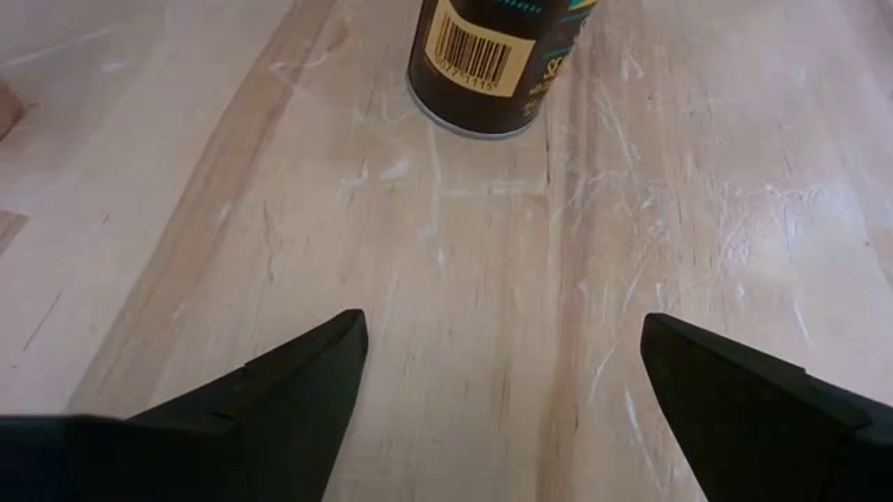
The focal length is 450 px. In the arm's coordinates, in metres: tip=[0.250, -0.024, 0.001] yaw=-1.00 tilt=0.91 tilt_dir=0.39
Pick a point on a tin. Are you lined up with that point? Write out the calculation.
Tin: pixel (491, 43)
Going straight down, the gripper lands at: (479, 351)
Offset right in the image ~ -0.004 m
Offset up in the image ~ 0.073 m
Image right, in the arm's axes = (cos(yaw), sin(yaw)) = (cos(-1.00), sin(-1.00)) = (0.540, -0.841)
Image up, in the arm's axes = (-sin(yaw), cos(yaw)) = (0.841, 0.540)
Move = offset right * image right + offset up * image up = -0.004 * (0.540, -0.841) + 0.073 * (0.841, 0.540) = (0.059, 0.043) m
New position = tip + move = (0.250, -0.024) + (0.059, 0.043) = (0.309, 0.019) m
Distance to move = sqrt(0.059**2 + 0.043**2) = 0.073 m
Lined up (within 0.02 m)? 0.073 >= 0.02, so no
